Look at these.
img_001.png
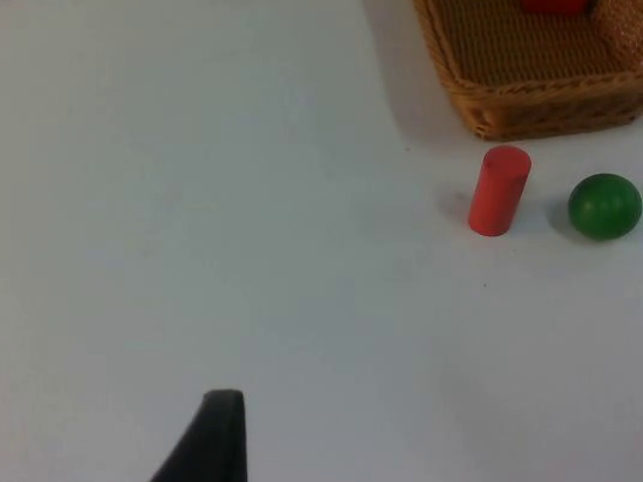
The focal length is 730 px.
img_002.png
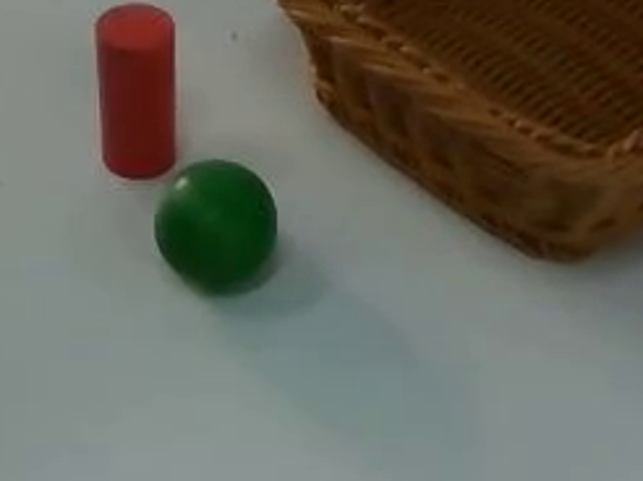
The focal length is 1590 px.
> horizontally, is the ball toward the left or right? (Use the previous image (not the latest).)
right
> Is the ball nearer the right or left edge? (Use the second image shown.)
left
